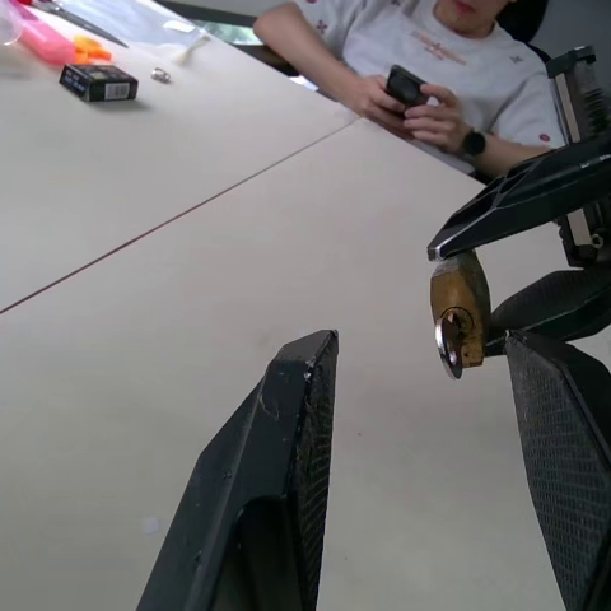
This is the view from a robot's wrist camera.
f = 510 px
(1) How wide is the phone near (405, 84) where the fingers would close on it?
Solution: about 6.6 centimetres
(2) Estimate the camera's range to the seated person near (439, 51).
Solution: about 91.6 centimetres
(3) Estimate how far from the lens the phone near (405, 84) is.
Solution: about 74.9 centimetres
